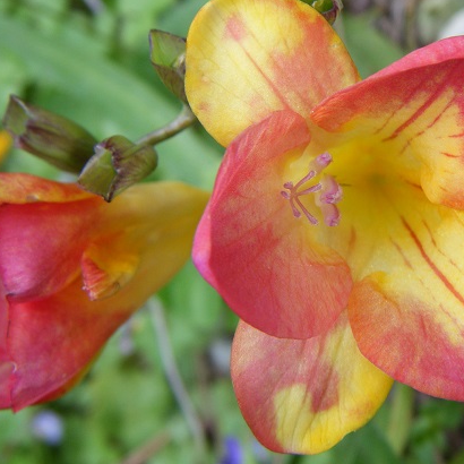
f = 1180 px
Prompt: Is the yellow petal @ (x=260, y=60) or is the surface at (x=129, y=384) the farther one from the camera? Format: JSON
Response: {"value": "surface at (x=129, y=384)"}

Prompt: Say which is more distant from the camera: the surface at (x=255, y=293) or the surface at (x=385, y=177). Format: JSON
Response: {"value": "surface at (x=385, y=177)"}

Prompt: Estimate depth: the flower petal @ (x=268, y=238). Use centimetres. Format: JSON
Response: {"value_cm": 14.0}

Prompt: Find the depth of the surface at (x=428, y=281). Use centimetres. Format: JSON
Response: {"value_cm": 14.4}

